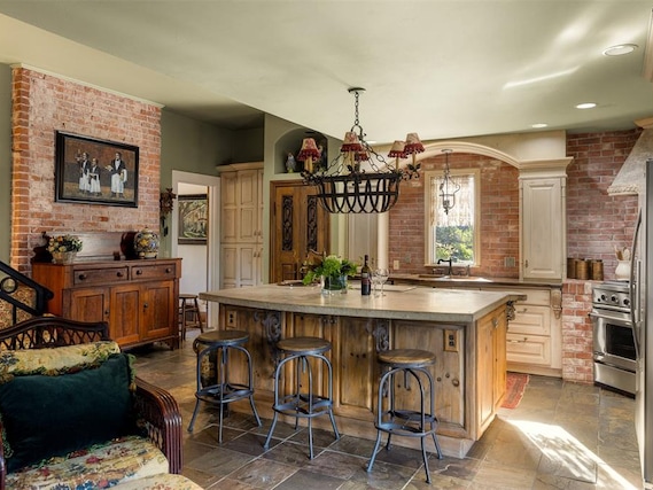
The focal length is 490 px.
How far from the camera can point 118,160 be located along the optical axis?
5857 mm

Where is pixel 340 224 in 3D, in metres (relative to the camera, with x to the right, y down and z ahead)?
(0.17, -0.26, 6.16)

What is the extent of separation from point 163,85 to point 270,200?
1.96 meters

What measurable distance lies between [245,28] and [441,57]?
123 cm

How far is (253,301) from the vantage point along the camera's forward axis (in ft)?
11.7

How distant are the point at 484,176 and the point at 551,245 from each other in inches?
47.7

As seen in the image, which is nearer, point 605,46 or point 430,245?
point 605,46

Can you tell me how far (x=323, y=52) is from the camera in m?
3.03

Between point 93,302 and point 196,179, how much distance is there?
2.56 m

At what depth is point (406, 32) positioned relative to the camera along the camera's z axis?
2.72 metres

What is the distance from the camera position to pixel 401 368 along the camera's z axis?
289cm

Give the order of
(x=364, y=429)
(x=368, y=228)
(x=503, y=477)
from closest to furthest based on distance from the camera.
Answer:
(x=503, y=477), (x=364, y=429), (x=368, y=228)

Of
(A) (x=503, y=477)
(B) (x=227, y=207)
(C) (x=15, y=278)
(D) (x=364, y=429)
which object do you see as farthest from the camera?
(B) (x=227, y=207)

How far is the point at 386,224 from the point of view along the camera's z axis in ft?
20.9

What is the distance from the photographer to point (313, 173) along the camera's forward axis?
3.86 meters

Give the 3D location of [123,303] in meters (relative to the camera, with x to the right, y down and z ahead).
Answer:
(-2.20, 0.64, 5.41)

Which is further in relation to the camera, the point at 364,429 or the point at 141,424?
the point at 364,429

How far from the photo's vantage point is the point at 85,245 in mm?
5432

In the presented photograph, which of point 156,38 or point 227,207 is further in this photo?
point 227,207

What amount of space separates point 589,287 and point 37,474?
4.72 meters

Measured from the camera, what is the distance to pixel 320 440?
11.2 ft

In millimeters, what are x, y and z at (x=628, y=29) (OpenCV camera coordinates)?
(1639, -1171, 2632)

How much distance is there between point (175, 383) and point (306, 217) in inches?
106
